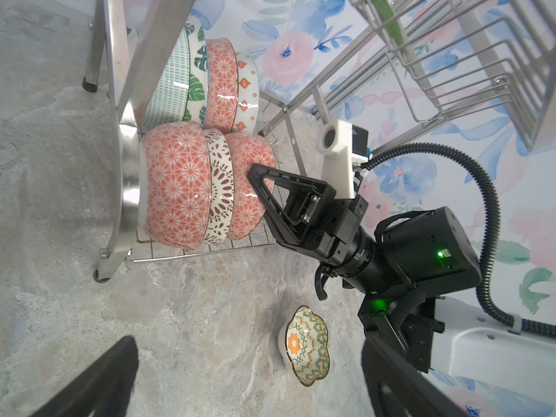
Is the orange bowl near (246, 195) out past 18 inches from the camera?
Nope
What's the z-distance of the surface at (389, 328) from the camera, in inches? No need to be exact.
10 inches
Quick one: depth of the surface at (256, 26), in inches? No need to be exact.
18 inches
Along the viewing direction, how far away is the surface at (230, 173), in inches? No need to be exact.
8 inches
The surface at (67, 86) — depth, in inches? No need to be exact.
10 inches
